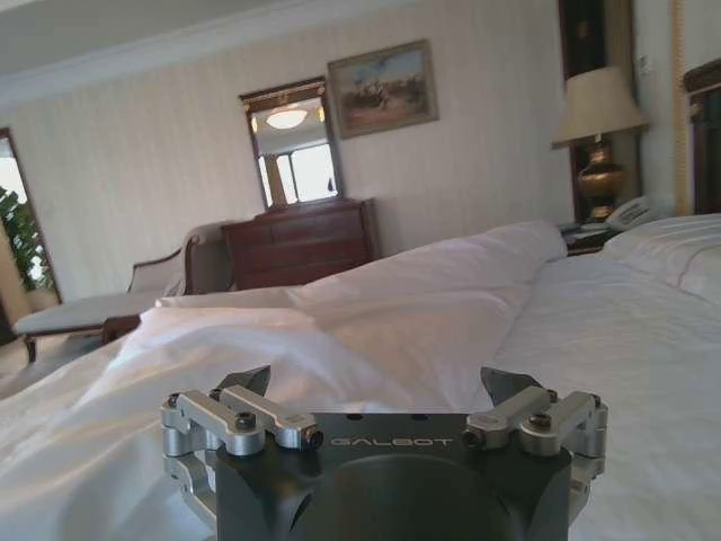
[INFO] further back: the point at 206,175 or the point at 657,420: point at 206,175
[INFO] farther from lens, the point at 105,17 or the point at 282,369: point at 105,17
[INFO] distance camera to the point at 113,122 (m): 3.85
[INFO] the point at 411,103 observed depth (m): 3.40
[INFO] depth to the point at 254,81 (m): 3.56
